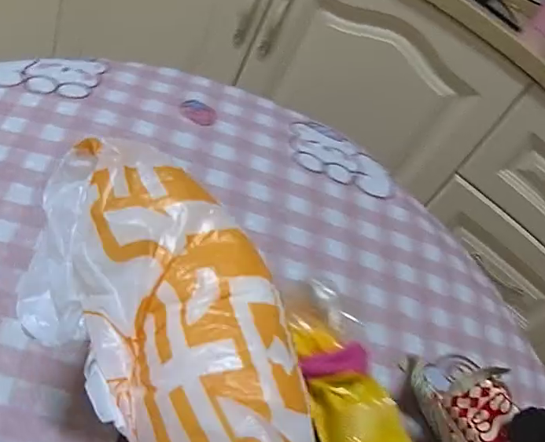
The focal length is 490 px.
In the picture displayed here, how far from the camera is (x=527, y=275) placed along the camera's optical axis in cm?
85.1

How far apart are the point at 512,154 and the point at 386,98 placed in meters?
0.228

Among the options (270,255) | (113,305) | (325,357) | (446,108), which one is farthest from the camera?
(446,108)

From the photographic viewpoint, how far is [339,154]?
33.7 centimetres

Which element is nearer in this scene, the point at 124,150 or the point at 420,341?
the point at 124,150

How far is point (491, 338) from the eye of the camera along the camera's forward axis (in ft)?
0.930

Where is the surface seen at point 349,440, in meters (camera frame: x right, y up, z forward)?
(0.030, -0.080, 0.164)

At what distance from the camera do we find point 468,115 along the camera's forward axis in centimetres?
73.5

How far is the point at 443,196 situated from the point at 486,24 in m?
0.325

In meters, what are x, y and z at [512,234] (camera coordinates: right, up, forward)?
(0.443, -0.007, 0.819)

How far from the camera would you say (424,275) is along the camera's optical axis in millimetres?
292

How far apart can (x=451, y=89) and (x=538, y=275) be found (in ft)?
1.310

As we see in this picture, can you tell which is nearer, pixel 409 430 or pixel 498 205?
pixel 409 430

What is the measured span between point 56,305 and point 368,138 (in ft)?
2.518

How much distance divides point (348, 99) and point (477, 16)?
0.873 feet

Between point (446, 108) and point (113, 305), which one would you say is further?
point (446, 108)

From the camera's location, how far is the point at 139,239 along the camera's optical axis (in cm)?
11.1

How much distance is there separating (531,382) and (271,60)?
0.672 meters

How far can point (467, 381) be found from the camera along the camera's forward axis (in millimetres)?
185

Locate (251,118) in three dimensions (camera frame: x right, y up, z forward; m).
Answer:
(-0.013, 0.070, 0.325)

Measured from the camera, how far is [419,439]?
21.4cm

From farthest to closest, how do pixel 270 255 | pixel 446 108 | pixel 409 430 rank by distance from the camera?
pixel 446 108
pixel 270 255
pixel 409 430

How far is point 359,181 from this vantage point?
325 millimetres
